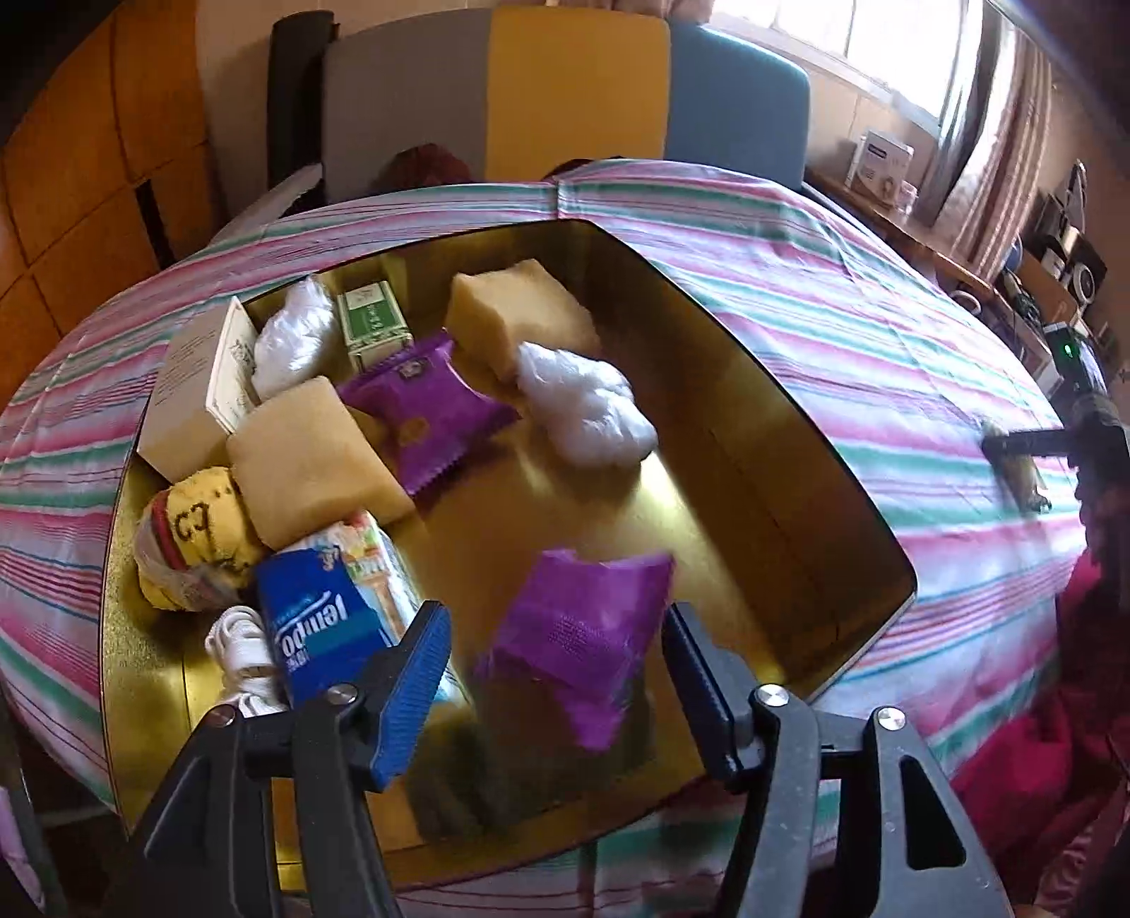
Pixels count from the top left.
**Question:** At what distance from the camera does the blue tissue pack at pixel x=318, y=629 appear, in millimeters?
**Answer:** 118 millimeters, roughly.

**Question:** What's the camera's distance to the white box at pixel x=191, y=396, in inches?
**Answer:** Somewhere near 5.4 inches.

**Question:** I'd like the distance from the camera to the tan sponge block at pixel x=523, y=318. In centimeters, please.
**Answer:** Looks like 19.5 centimeters.

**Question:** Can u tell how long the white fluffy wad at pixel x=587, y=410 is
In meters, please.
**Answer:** It comes to about 0.059 meters.

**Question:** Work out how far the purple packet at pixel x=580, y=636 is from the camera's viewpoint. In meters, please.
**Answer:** Maybe 0.120 meters.

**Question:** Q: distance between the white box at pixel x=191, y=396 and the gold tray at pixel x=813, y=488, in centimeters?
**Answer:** My estimate is 26.5 centimeters.

